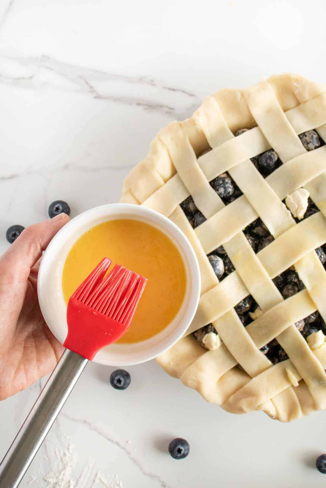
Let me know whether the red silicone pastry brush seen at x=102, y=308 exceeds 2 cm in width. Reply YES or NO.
YES
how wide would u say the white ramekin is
about 10.2 cm
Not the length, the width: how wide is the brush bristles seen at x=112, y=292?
about 3.6 cm
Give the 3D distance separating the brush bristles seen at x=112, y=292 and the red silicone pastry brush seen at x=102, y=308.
about 1.2 cm
